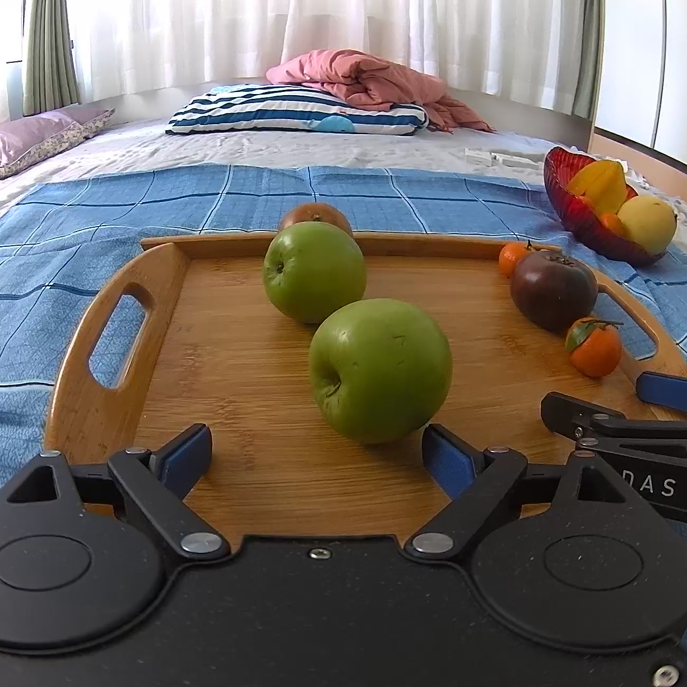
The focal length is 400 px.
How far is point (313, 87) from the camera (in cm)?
96.6
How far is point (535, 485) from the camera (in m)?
0.084
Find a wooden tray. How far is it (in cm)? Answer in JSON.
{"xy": [214, 356], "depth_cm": 21.2}
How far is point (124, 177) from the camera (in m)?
0.482
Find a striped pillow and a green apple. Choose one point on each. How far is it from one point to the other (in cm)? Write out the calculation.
Striped pillow: pixel (249, 105), depth ≈ 91.2 cm
Green apple: pixel (381, 363), depth ≈ 13.6 cm
Offset across the image ≈ 64.7 cm
Depth offset = 91.2 − 13.6 = 77.6 cm
Total distance = √(offset across the image² + depth offset²) = √(64.7² + 77.6²) = 101.0 cm
